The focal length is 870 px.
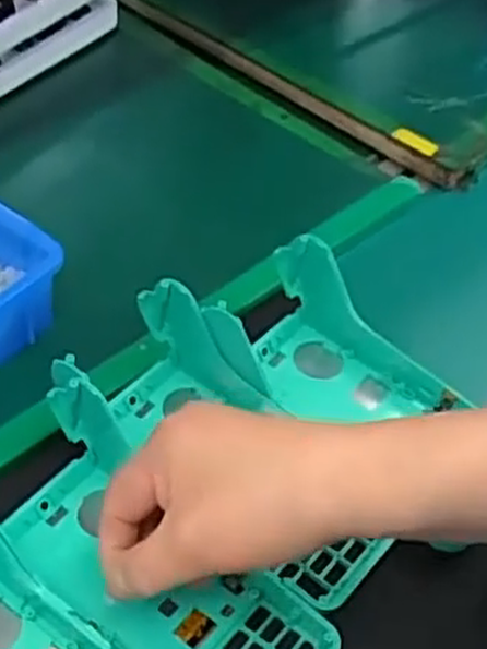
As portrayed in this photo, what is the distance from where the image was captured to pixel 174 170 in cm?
59.3

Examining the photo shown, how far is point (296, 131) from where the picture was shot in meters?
0.628

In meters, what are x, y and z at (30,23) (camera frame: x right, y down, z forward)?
(-0.148, -0.205, 0.617)

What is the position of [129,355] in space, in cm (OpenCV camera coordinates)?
(-6.3, 1.7, 47.3)

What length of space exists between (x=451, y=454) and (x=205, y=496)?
0.289 feet

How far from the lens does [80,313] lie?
53.8 cm

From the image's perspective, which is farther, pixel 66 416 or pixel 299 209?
pixel 299 209

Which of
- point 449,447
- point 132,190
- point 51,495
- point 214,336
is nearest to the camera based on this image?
point 449,447

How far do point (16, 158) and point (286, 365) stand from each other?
0.233m

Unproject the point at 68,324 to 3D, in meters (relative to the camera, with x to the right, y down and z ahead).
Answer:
(-0.108, 0.000, 0.532)

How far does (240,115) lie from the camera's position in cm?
63.2

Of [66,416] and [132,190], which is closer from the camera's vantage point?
[66,416]

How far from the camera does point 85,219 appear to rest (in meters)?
0.559

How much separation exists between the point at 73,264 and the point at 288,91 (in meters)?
0.226

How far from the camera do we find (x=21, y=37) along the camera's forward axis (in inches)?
24.39

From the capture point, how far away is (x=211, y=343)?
0.447m

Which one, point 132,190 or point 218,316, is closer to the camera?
point 218,316

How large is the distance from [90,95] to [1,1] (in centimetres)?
8.6

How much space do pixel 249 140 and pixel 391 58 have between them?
16.1 centimetres

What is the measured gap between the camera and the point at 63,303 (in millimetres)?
535

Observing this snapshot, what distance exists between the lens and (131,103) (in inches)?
24.71

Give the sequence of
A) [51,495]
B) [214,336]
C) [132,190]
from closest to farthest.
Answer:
[51,495] → [214,336] → [132,190]

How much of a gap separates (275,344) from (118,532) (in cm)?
17.5
